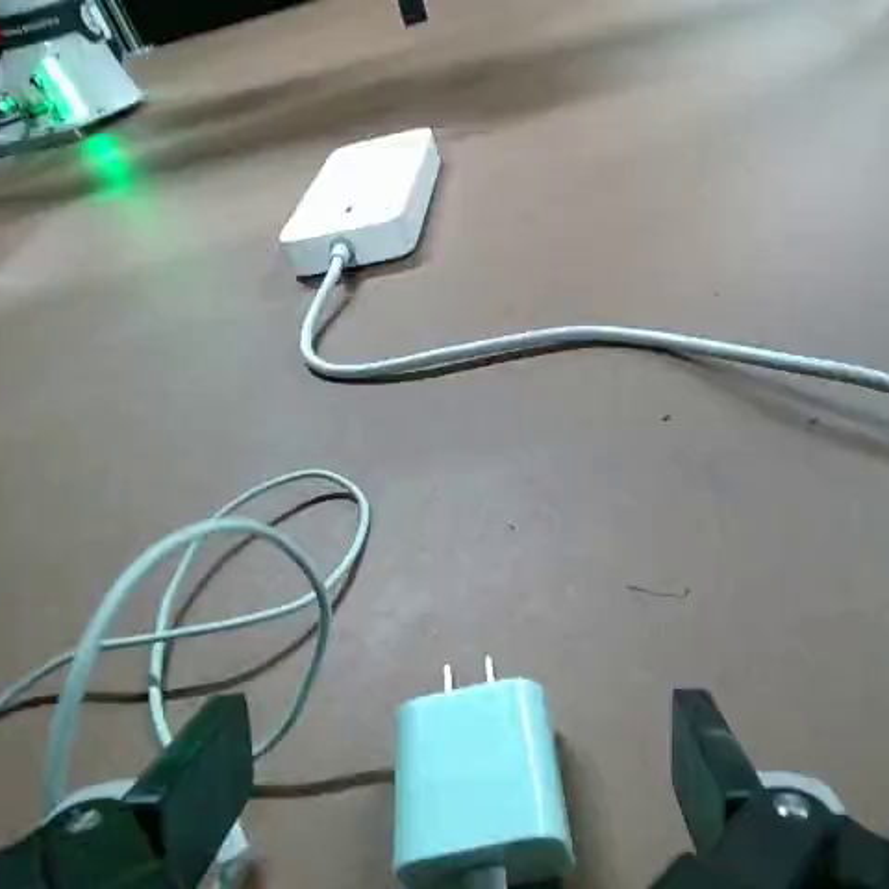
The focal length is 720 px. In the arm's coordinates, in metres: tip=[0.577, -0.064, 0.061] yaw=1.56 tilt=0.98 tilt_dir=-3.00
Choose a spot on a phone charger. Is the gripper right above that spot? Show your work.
Phone charger: at (484, 784)
Spot straight below the gripper: (501, 766)
Gap right in the image ≈ -0.005 m
Gap up in the image ≈ -0.004 m
Image right, in the arm's axes = (cos(yaw), sin(yaw)) = (cos(1.56), sin(1.56)) = (0.011, 1.000)
Image up, in the arm's axes = (-sin(yaw), cos(yaw)) = (-1.000, 0.011)
Move = gap right * image right + gap up * image up = -0.005 * (0.011, 1.000) + (-0.004) * (-1.000, 0.011) = (0.004, -0.005) m
New position = tip + move = (0.577, -0.064) + (0.004, -0.005) = (0.581, -0.069) m
Distance to move = sqrt(0.004^2 + (-0.005)^2) = 0.006 m
Lined up (within 0.02 m)? 0.006 < 0.02, so yes
